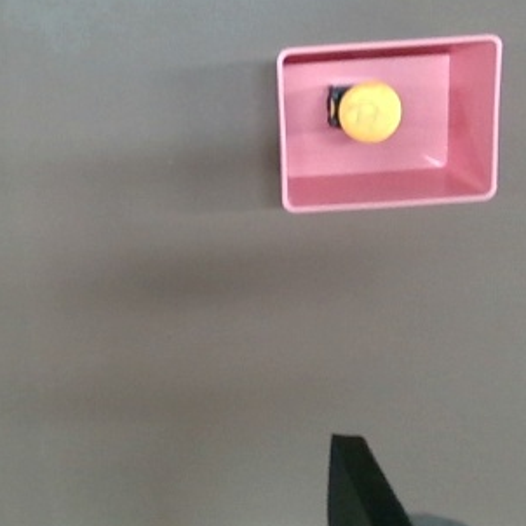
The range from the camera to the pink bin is 517 mm.
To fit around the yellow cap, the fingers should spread 40 mm.
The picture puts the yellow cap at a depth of 429 mm.
